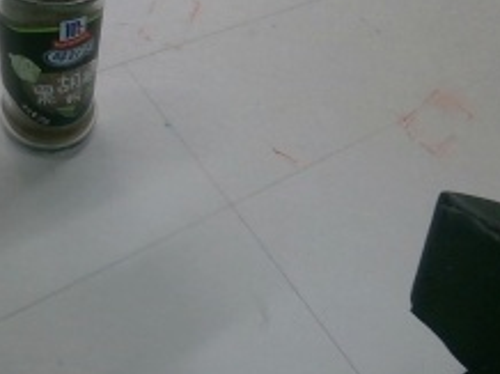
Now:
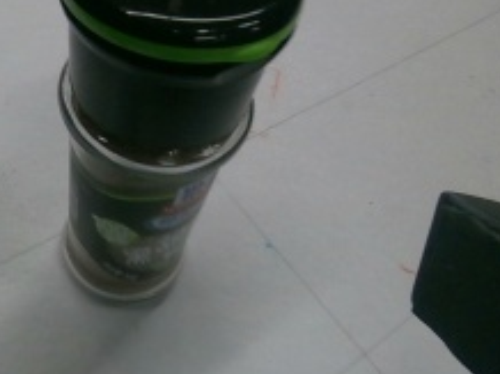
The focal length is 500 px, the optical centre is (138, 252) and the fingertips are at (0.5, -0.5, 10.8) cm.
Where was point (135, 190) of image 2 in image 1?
[31, 24]
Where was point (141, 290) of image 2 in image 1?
[57, 141]
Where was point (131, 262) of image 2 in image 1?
[41, 102]
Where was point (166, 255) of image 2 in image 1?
[68, 99]
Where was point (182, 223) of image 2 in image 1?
[75, 65]
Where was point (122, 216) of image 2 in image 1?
[27, 51]
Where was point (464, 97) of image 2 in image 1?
[353, 34]
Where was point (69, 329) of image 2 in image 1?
[0, 167]
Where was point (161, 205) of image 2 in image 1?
[51, 38]
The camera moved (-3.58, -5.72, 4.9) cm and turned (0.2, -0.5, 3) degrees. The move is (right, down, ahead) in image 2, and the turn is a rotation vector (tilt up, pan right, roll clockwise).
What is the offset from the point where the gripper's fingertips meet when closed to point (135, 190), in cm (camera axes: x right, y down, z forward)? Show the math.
In image 1: (31, 24)
Lens distortion: small
Corrected for the turn = (31, 24) rotated by (-0.2, 0.5, -3) degrees = (24, 32)
Parallax in y = 32 - 190 = -158 px
Pixels from centre = 32 - 252 = -220 px
Depth = (focal length * move down - pixels from centre * move ahead) / parallax = (500 * (-5.72) - (-220) * 4.9) / (-158) = (-2860 - (-1078)) / (-158) = -1782 / (-158) = 11.3 cm
Right of the camera = (x - centre x) * depth / focal length = (135 - 138) * 11.3 / 500 = -0.1 cm
Down from the camera = (y - centre y) * depth / focal length = (190 - 252) * 11.3 / 500 = -1.4 cm
Offset = (right, down, depth) - fingertips = (-0.1, -1.4, 11.3) - (0.5, -0.5, 10.8) = (-0.6, -0.9, 0.5) cm
Between the fingers? maybe
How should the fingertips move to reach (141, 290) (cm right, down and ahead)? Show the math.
In image 1: (57, 141)
Lens distortion: small
Corrected for the turn = (57, 141) rotated by (-0.2, 0.5, -3) degrees = (56, 147)
Parallax in y = 147 - 290 = -143 px
Pixels from centre = 147 - 252 = -105 px
Depth = (focal length * move down - pixels from centre * move ahead) / parallax = (500 * (-5.72) - (-105) * 4.9) / (-143) = (-2860 - (-514.5)) / (-143) = -2345.5 / (-143) = 16.4 cm
Right of the camera = (x - centre x) * depth / focal length = (141 - 138) * 16.4 / 500 = 0.1 cm
Down from the camera = (y - centre y) * depth / focal length = (290 - 252) * 16.4 / 500 = 1.2 cm
Offset = (right, down, depth) - fingertips = (0.1, 1.2, 16.4) - (0.5, -0.5, 10.8) = (-0.4, 1.7, 5.6) cm
Between the fingers? no
